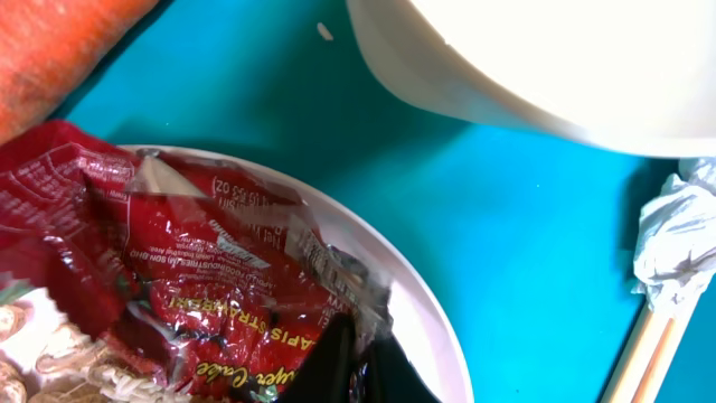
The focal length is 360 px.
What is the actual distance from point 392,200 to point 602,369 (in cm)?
10.6

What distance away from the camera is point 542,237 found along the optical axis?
0.12m

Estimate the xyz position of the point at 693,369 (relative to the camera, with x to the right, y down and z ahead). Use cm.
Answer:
(12.3, 6.2, 13.3)

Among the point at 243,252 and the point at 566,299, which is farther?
the point at 566,299

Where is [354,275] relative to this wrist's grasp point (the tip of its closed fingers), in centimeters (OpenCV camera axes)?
(0.0, -1.4, 0.2)

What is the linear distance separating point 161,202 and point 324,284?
0.05m

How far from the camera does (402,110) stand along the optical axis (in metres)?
0.12

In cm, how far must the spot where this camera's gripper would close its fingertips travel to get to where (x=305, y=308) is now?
1.7

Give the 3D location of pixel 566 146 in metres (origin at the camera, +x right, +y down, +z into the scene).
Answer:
(0.069, -0.019, 0.120)

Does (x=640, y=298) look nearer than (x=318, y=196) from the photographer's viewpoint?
No

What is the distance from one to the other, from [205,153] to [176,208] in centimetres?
1.9

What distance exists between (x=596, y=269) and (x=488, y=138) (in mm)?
63

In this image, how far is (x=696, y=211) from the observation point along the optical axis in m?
0.10

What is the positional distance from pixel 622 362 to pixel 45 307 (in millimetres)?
200

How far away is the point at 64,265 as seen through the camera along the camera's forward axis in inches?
3.55

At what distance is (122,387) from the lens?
0.11 meters

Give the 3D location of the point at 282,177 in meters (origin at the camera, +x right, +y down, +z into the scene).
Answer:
(-0.022, -0.007, 0.106)

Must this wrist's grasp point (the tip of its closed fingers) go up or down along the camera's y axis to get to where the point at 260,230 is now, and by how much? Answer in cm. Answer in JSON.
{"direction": "up", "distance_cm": 2.6}

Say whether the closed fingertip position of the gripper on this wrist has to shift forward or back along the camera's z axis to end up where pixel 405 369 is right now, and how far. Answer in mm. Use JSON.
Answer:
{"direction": "back", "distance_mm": 31}

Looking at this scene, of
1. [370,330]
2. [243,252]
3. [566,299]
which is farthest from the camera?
[566,299]

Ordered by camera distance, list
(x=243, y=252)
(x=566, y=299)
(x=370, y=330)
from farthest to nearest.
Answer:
(x=566, y=299) > (x=243, y=252) > (x=370, y=330)

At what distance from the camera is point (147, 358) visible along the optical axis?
0.11 m

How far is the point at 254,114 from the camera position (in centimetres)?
11.2

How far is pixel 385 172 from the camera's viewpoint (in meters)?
0.12

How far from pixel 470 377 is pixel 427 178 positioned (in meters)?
0.08

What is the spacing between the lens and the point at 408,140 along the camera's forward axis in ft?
0.38
